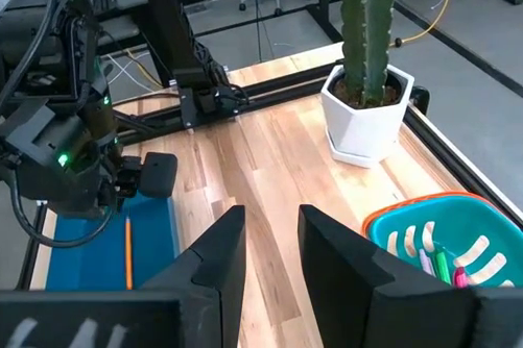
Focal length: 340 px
[request] In the wrist cam view, is the basket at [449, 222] up or down from where the gripper points, and by how much? No need to be exact.
[reply] down: 7 inches
[request] How far ahead along the tool axis is the basket from the TCP? No need to be exact.
[reply] approx. 12 inches
[request] Relative to the gripper, is the basket on the left?
[reply] no
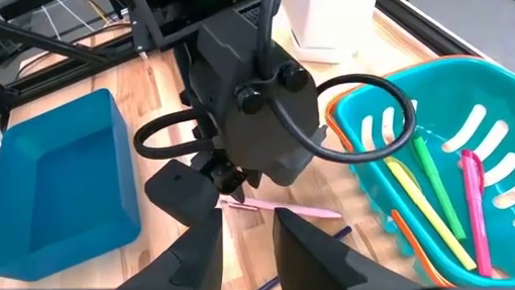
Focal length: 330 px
[request] How far ahead along the tool axis is the yellow pencil at [394, 166] from the TCP? No need to be exact.
[reply] approx. 10 inches
[request] Relative to the gripper, is the yellow pencil at [394, 166] on the left?
[reply] no
